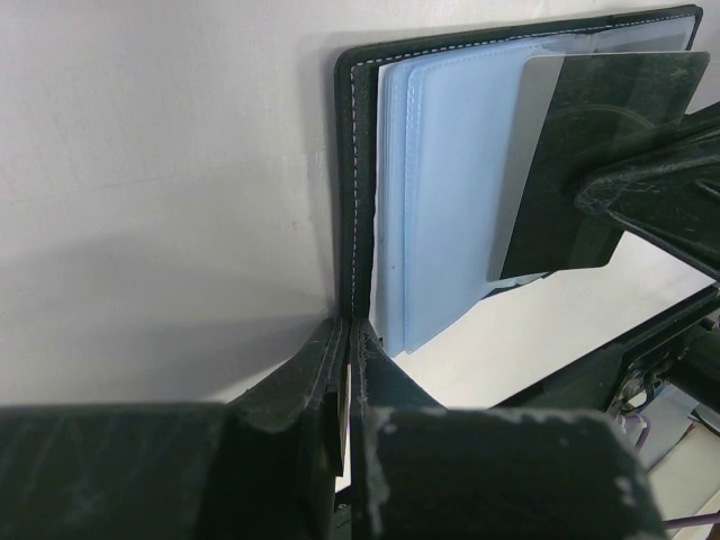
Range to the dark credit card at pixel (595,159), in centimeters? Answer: 15.1
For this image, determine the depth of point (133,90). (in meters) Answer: 0.085
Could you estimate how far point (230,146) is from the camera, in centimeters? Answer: 10.1
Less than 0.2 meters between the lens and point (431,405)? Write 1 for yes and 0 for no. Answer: 1
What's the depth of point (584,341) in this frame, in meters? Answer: 0.278
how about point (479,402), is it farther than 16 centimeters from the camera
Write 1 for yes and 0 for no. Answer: 1
